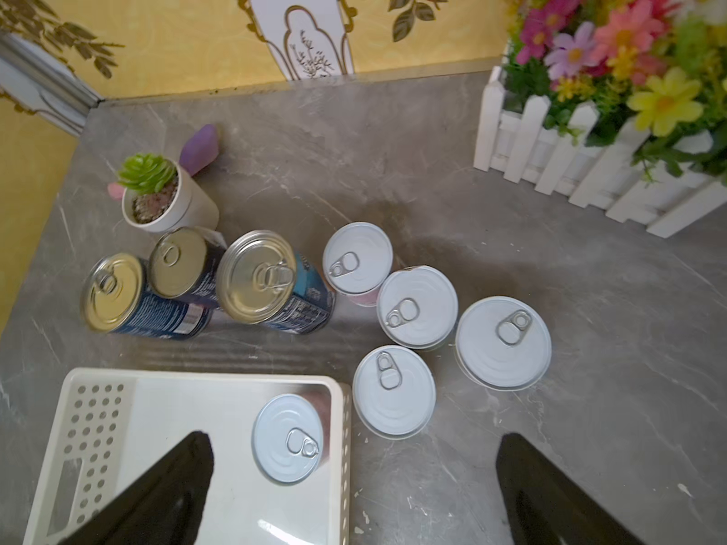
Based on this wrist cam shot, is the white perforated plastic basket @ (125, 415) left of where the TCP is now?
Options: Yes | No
Yes

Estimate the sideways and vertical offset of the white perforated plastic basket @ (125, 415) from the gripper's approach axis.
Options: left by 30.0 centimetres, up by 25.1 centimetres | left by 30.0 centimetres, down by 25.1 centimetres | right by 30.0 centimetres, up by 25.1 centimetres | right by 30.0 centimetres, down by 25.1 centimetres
left by 30.0 centimetres, down by 25.1 centimetres

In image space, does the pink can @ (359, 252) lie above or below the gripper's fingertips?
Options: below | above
above

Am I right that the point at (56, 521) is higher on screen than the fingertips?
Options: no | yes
no

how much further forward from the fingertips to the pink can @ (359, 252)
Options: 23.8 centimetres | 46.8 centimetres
23.8 centimetres

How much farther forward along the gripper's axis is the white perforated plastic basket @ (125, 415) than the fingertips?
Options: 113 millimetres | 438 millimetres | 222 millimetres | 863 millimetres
222 millimetres

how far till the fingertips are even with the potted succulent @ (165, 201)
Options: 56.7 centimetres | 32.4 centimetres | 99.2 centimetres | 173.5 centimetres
32.4 centimetres

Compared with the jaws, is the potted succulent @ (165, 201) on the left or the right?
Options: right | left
left

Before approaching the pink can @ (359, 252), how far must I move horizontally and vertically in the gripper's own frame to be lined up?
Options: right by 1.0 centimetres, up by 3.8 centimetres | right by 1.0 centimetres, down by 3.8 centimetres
right by 1.0 centimetres, down by 3.8 centimetres

